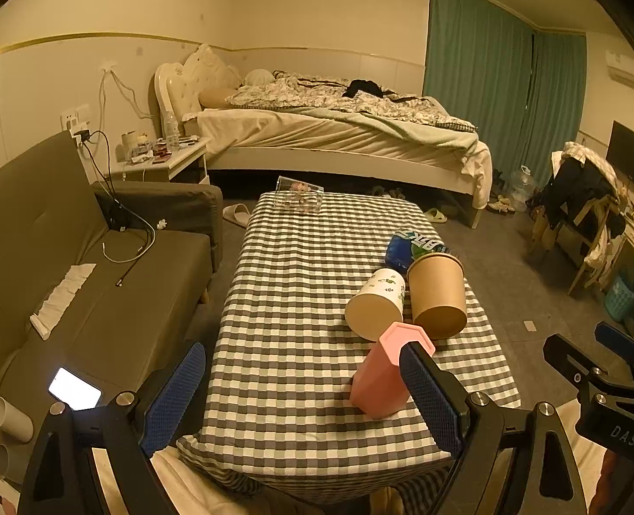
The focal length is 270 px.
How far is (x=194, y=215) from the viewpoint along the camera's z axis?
0.837 metres

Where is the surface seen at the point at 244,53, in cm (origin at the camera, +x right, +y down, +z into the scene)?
(-72.8, -220.6, 218.6)

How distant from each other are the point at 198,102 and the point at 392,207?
162.7 cm

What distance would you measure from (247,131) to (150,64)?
779 millimetres

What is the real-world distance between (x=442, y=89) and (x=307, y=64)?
5.011ft

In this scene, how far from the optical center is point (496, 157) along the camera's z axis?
108.72 inches

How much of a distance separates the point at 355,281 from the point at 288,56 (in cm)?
285.4

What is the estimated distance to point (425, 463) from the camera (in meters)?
0.201

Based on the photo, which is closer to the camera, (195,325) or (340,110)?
(195,325)

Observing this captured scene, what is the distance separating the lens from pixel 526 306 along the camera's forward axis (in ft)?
3.711

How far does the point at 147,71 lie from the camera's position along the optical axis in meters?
1.021

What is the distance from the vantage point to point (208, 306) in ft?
3.211

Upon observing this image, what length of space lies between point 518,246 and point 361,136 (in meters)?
1.436

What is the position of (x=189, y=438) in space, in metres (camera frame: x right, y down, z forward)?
(-0.132, 0.191, 0.211)

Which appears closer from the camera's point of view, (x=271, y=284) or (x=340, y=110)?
(x=271, y=284)

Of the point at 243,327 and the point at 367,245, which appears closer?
the point at 243,327

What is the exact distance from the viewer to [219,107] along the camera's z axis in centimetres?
146.6

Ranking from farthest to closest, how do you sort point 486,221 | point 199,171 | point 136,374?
point 486,221, point 199,171, point 136,374

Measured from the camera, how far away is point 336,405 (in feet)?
0.829

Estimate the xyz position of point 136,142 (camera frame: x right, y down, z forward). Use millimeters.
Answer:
(-855, -568, 989)

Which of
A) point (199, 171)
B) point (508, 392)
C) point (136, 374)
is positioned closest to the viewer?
point (508, 392)

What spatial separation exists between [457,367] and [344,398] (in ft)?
0.524

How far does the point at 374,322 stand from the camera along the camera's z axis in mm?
311
